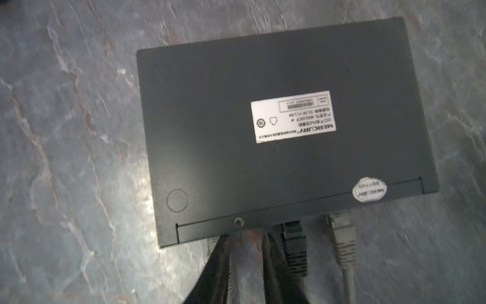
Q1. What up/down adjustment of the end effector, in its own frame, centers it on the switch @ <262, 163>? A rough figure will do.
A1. Up: 0.04 m

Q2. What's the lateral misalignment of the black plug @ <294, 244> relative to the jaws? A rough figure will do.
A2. Right: 0.03 m

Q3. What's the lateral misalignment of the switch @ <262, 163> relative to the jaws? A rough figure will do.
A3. Right: 0.01 m

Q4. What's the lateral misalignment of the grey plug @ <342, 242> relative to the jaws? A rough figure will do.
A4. Right: 0.06 m

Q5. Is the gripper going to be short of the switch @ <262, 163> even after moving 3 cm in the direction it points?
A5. Nope

